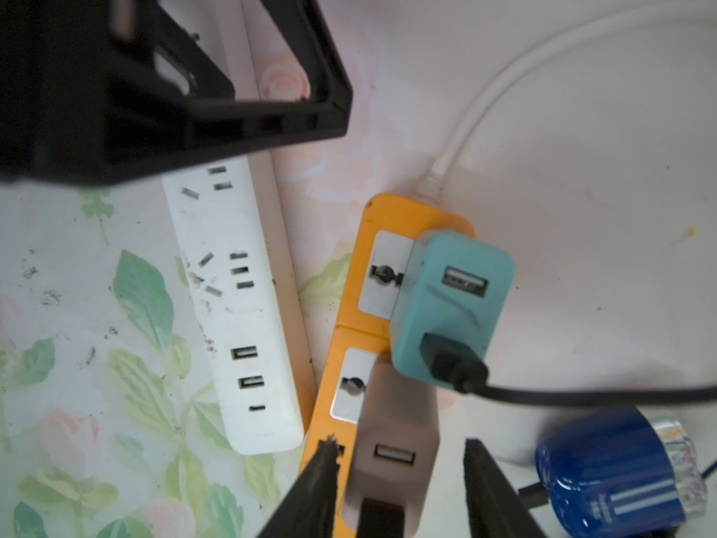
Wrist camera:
From the camera's viewpoint, is the teal USB charger block at (457, 279) to the left of the gripper?
A. No
B. Yes
A
If the robot picked up the teal USB charger block at (457, 279), which way would it have to carry it in the image to reach the beige adapter, down or up?
A. down
B. up
A
